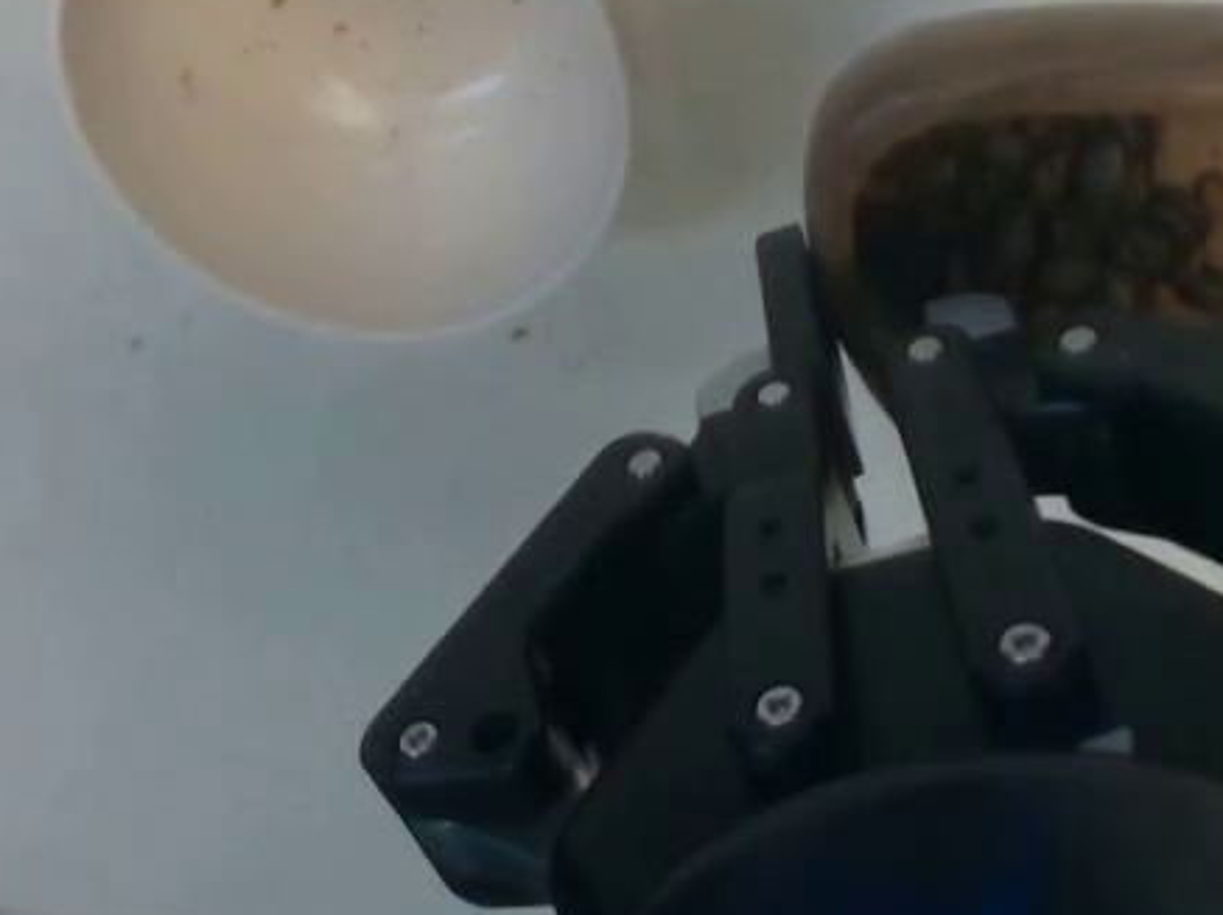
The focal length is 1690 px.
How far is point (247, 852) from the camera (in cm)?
64.4
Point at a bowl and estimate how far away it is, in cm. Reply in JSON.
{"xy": [340, 60], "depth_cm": 40.2}
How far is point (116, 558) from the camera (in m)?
0.537
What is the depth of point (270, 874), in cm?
65.3
